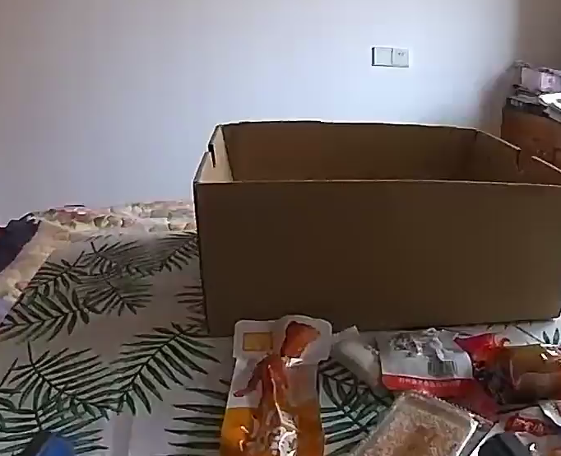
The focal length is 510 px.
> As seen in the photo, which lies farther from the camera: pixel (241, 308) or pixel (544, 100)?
Pixel (544, 100)
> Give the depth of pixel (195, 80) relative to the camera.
212.3 centimetres
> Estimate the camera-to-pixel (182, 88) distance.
212.7 centimetres
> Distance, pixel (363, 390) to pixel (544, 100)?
194.3 centimetres
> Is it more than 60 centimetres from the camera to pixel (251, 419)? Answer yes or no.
No
